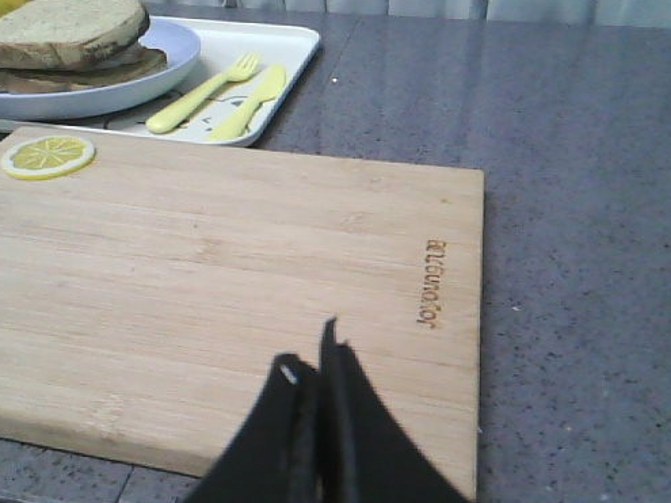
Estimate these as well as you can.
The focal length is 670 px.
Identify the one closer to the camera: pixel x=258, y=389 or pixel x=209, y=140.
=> Pixel x=258, y=389.
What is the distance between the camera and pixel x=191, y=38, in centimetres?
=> Around 59.7 cm.
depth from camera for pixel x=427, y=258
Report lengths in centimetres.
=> Around 35.4 cm.
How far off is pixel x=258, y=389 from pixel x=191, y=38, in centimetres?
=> Around 41.7 cm.
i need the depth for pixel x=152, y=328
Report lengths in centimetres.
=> Around 30.9 cm.
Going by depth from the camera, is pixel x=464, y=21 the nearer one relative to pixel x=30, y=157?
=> Nope.
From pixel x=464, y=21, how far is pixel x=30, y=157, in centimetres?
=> Around 49.5 cm.
